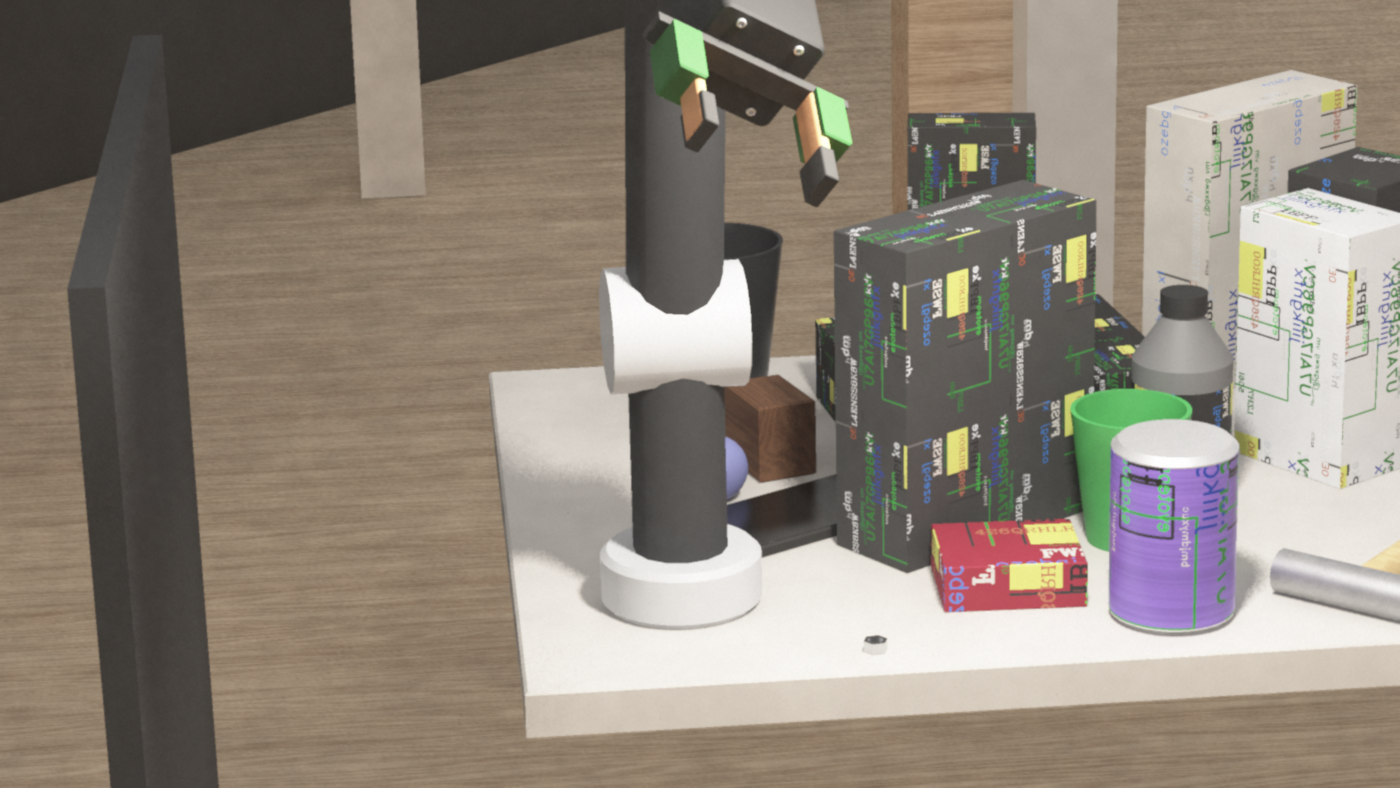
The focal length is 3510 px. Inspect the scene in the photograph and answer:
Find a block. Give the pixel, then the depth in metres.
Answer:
[772, 427], 2.283 metres

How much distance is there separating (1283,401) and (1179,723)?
1362 mm

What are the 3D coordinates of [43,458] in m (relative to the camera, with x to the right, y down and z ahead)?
(-0.829, 0.081, 4.426)

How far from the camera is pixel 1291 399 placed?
2274 millimetres

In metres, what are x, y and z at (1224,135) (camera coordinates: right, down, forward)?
(0.356, -0.175, 2.377)

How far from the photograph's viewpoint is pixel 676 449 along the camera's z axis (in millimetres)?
2047

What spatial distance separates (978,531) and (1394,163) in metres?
0.429

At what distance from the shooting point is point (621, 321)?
2.011 m

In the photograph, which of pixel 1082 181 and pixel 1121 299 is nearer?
pixel 1082 181

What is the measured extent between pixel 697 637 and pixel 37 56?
3.707 metres

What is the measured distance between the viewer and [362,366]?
15.553ft

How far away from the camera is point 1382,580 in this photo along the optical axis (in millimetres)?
2047

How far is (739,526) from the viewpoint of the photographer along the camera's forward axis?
2.198 meters

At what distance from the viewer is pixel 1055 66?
12.145 ft

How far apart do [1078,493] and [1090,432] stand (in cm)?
9.4

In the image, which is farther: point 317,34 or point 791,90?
point 317,34

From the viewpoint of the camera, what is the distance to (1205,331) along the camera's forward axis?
7.180 feet

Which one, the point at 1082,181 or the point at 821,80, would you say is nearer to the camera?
the point at 1082,181
